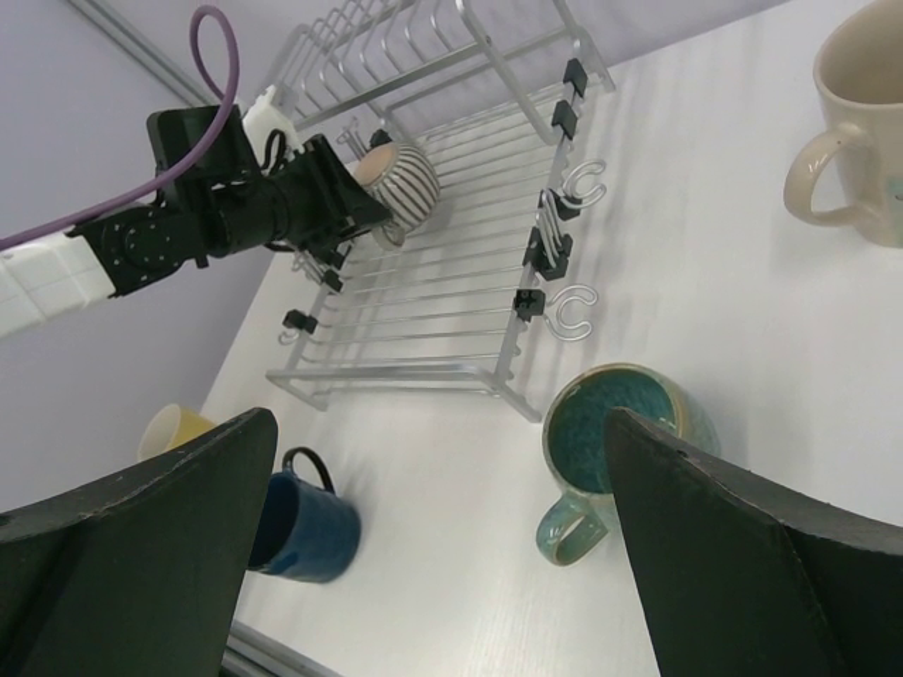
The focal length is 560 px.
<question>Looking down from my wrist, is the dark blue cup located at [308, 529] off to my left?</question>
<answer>yes</answer>
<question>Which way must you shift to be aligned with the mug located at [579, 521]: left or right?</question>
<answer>right</answer>
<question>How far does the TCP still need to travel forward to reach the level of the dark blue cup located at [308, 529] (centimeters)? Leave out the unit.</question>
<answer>10</answer>
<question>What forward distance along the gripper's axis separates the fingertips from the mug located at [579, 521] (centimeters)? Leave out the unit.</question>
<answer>6</answer>
